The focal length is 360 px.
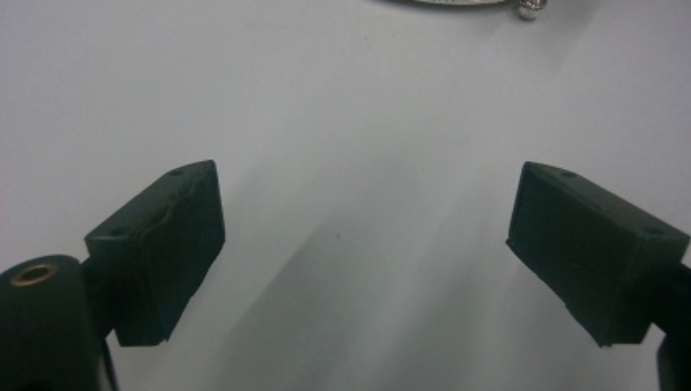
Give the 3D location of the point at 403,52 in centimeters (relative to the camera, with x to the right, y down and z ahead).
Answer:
(2.7, -6.8, 16.7)

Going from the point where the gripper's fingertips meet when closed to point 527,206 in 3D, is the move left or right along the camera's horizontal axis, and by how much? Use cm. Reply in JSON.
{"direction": "right", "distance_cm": 4.1}

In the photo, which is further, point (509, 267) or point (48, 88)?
point (48, 88)

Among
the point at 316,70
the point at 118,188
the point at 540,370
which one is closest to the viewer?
the point at 540,370

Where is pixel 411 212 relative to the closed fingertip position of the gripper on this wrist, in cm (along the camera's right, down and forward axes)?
(1.9, 1.1, 2.0)

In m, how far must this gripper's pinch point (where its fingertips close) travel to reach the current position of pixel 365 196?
0.03

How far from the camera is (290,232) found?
126mm

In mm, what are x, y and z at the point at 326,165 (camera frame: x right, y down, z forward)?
(-7, -12, 139)

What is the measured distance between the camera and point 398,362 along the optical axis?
105 millimetres

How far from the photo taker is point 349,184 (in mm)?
134

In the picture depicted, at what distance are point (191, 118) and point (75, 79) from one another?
6.8cm

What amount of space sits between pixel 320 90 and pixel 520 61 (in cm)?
9.3

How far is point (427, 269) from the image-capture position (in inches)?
4.63

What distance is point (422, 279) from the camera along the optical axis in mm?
116

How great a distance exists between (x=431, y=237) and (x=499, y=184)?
0.112 feet

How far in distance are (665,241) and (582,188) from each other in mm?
20

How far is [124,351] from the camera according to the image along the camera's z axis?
0.11 m

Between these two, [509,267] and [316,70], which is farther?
[316,70]

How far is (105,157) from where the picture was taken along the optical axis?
14.5 centimetres

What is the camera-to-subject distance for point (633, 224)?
6.4cm

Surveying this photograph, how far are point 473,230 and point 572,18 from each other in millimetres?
130

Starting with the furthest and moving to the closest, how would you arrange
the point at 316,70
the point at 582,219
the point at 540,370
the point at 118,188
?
1. the point at 316,70
2. the point at 118,188
3. the point at 540,370
4. the point at 582,219

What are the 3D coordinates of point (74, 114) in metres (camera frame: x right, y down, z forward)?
(-0.122, -0.036, 0.157)

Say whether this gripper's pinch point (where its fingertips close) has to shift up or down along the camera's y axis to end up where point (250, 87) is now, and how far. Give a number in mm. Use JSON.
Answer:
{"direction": "up", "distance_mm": 45}

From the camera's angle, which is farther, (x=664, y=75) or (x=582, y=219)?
(x=664, y=75)

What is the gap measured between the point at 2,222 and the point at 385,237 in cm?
14.3

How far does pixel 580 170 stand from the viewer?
133 millimetres
